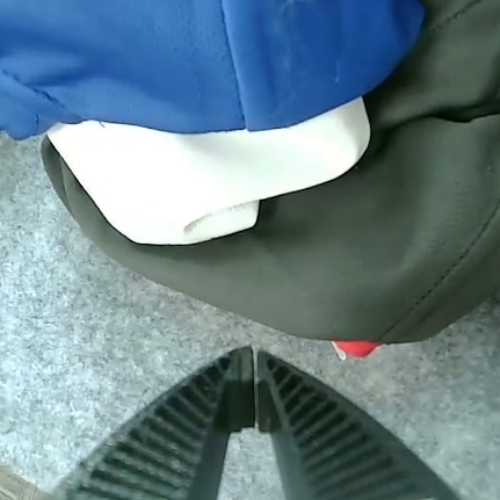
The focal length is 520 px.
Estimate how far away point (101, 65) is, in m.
0.124
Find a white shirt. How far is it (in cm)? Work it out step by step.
Location: (204, 181)
Endpoints: (83, 187), (354, 164)
Apparent span = sqrt((354 - 83)^2 + (187 - 164)^2) = 272 px
Real span ≈ 8.4 cm
Depth = focal length * real span / apparent span = 520 * 8.4 / 272 = 16.1 cm
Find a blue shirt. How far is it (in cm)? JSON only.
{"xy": [181, 53], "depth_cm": 11.6}
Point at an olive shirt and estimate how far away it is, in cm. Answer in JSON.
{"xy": [458, 216], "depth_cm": 14.7}
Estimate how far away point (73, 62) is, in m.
0.125
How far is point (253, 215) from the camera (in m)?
0.164
